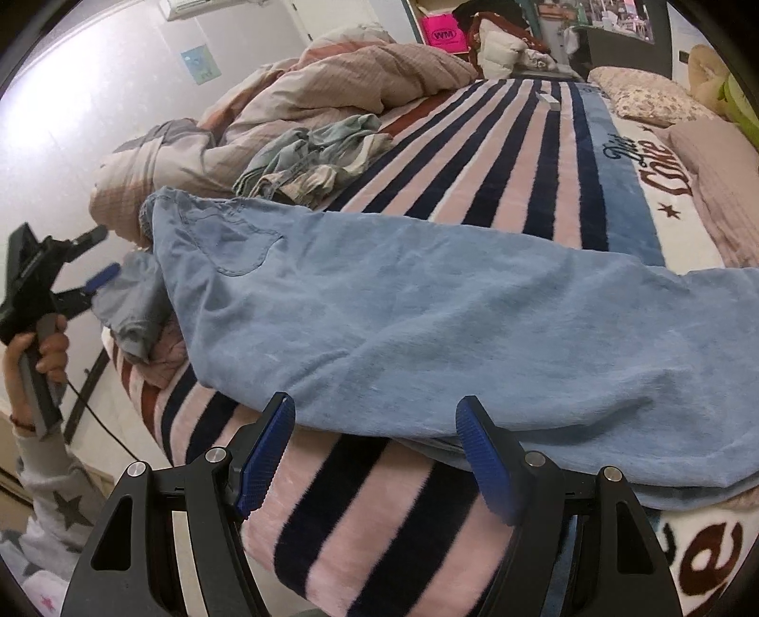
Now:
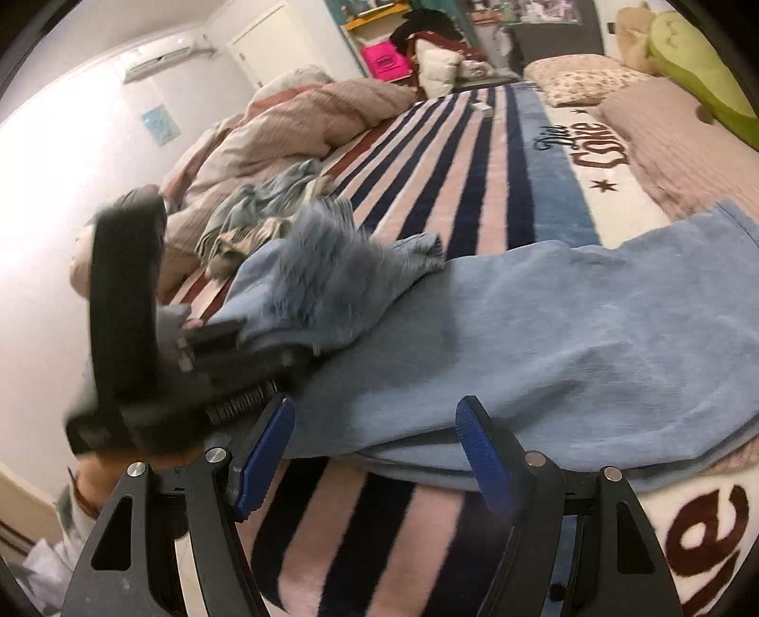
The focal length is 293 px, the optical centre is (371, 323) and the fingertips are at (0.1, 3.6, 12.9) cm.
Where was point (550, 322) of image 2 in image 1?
[624, 338]
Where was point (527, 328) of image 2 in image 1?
[606, 340]
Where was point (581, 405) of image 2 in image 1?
[650, 423]
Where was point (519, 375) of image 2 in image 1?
[598, 385]
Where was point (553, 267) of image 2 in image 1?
[629, 282]
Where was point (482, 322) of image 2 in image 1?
[565, 325]
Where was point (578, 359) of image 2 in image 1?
[653, 378]
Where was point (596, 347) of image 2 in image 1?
[669, 370]
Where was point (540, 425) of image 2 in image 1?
[613, 436]
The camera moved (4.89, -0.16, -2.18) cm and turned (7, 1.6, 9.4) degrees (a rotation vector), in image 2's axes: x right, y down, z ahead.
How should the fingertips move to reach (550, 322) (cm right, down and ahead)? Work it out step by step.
Same point in image 1: (624, 338)
Lens distortion: too large to triangulate
Depth ≈ 16.5 cm
Right of the camera ≈ 11.6 cm
Down from the camera ≈ -0.1 cm
From the fingertips = (right, down, depth) - fingertips = (11.6, -0.1, 16.5) - (0.1, 3.6, 12.9) = (11.5, -3.7, 3.6) cm
Between the fingers? no
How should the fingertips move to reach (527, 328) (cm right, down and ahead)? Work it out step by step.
Same point in image 1: (606, 340)
Lens distortion: too large to triangulate
Depth ≈ 17.0 cm
Right of the camera ≈ 10.1 cm
Down from the camera ≈ 0.3 cm
From the fingertips = (right, down, depth) - fingertips = (10.1, 0.3, 17.0) - (0.1, 3.6, 12.9) = (10.0, -3.3, 4.1) cm
Between the fingers? no
